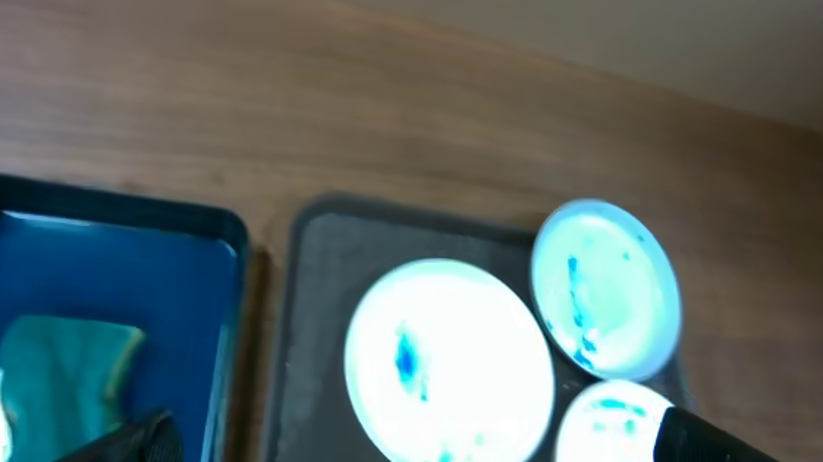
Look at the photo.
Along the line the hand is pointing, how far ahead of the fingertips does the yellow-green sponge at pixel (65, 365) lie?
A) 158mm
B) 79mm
A) 158mm
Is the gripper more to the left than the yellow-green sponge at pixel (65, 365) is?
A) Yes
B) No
B) No
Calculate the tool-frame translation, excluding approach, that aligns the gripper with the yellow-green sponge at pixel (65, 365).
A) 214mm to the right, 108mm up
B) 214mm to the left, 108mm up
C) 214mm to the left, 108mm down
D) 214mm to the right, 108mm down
C) 214mm to the left, 108mm down
